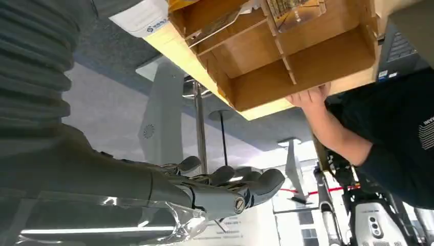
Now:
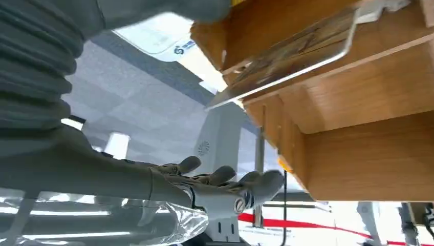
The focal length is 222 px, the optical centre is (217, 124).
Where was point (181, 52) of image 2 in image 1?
[151, 30]
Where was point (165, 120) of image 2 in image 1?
[101, 112]
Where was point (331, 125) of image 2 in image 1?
[244, 70]
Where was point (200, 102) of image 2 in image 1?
[137, 90]
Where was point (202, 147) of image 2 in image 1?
[148, 131]
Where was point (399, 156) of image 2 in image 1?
[274, 79]
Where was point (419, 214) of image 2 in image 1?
[323, 160]
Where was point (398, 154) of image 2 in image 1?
[274, 78]
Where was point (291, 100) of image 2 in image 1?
[221, 57]
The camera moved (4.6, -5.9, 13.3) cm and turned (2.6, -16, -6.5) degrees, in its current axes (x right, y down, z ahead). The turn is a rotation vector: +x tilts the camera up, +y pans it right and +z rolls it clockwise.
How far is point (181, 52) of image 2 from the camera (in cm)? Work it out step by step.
Same point in image 1: (151, 30)
Lens distortion: small
With the camera's turn undone = (151, 30) rotated by (-2.6, 16, 6.5) degrees = (225, 42)
Parallax in x = 225 - 181 = 44 px
Pixels from centre = 225 - 217 = 8 px
Depth = (focal length · move right - pixels from centre · move ahead) / parallax = (222 · 4.6 - 8 · 13.3) / 44 = (1021.2 - 106.4) / 44 = 914.8 / 44 = 20.8 cm
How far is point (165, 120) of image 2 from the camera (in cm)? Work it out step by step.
Same point in image 1: (101, 112)
Lens distortion: small
With the camera's turn undone = (101, 112) rotated by (-2.6, 16, 6.5) degrees = (173, 114)
Parallax in x = 173 - 165 = 8 px, too small to triangulate
Depth ≈ 217.9 cm
